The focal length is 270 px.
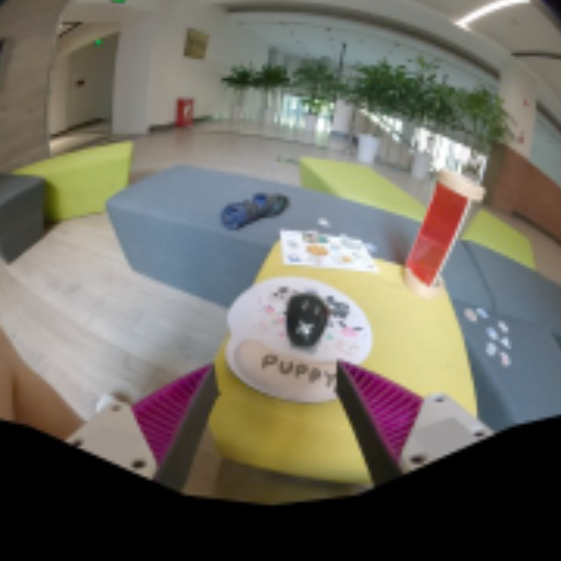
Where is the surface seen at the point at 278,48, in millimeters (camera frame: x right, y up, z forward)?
(20, 5845, 5024)

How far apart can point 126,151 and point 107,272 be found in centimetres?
83.8

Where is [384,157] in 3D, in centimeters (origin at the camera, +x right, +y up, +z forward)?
(190.2, 216.9, 428.7)

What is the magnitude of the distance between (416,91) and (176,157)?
3404mm

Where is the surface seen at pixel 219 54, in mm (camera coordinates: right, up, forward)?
(-1370, 5160, 4526)

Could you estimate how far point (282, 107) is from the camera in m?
5.357

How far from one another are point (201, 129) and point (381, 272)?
520.7cm

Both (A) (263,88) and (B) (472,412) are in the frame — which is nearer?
(B) (472,412)

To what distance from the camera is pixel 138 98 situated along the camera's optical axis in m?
3.515

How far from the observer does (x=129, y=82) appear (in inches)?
130.77

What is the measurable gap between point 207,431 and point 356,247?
0.600 meters

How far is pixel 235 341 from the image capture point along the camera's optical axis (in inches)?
14.51

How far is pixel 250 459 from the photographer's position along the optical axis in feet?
1.596

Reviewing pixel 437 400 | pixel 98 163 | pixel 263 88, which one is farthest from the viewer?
pixel 263 88

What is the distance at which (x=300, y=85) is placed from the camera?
5.026 meters

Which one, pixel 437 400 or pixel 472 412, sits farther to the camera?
pixel 472 412

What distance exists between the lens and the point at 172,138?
3.652 metres

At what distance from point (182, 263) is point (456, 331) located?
0.823 m

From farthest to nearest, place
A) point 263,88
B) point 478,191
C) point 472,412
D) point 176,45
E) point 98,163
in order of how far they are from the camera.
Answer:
point 263,88 > point 176,45 > point 98,163 > point 478,191 > point 472,412

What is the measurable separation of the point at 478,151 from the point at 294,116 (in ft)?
13.406

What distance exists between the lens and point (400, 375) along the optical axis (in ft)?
1.191

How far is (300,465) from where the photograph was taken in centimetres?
43.3
